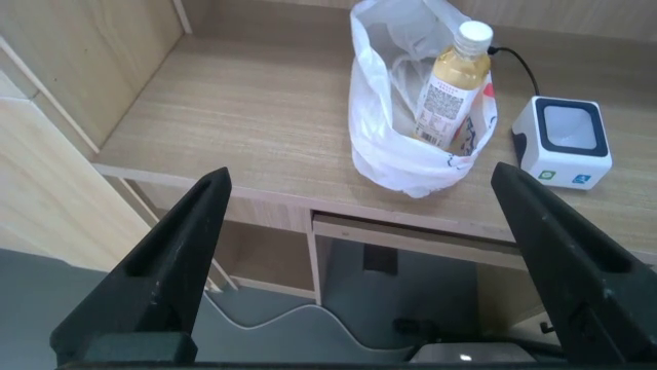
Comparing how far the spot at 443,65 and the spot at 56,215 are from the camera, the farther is the spot at 56,215.
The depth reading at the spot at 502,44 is 64.3 cm.
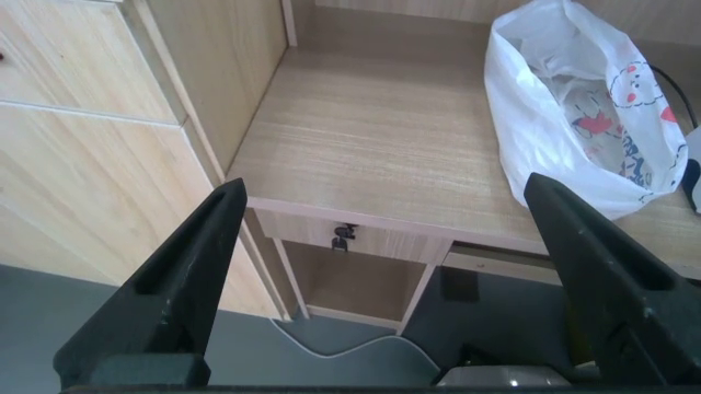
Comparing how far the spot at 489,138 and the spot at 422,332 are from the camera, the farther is the spot at 422,332.
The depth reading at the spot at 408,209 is 44.7 cm.
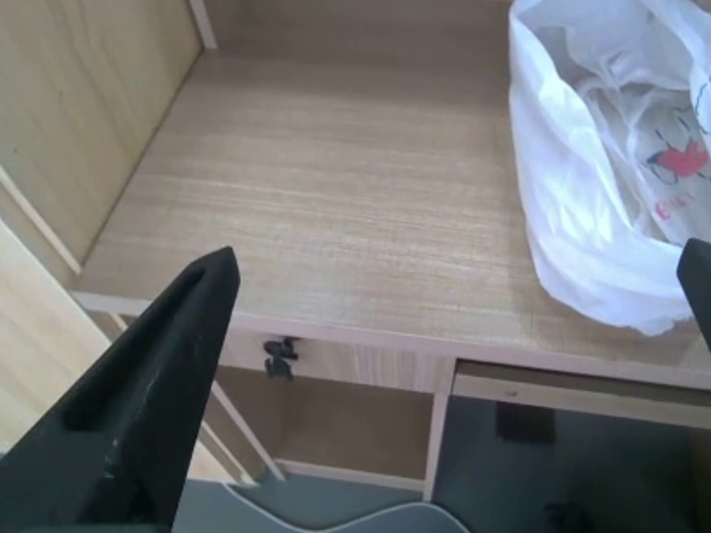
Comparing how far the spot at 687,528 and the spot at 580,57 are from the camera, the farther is the spot at 687,528.
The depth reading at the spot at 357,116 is 56.7 cm.
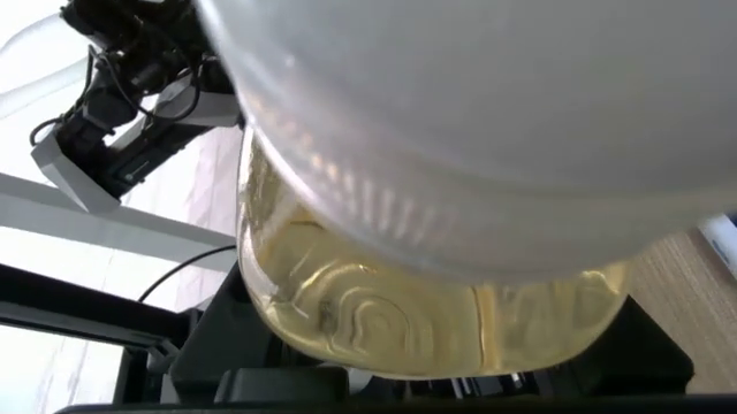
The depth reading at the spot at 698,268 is 29.1 cm.
